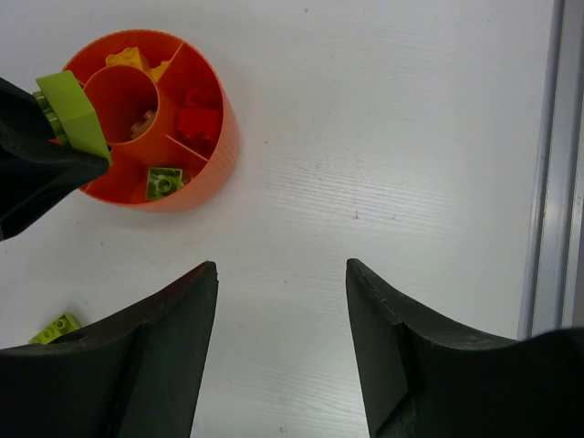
Aligning the TCP with the yellow lego at (x=130, y=57) requires a shift to the left.
Aligning the TCP with the green brick at (x=61, y=96) requires a shift to the left.
Measured along the approach axis, the fingertips are short of the green brick at (x=61, y=96) by 4 inches.
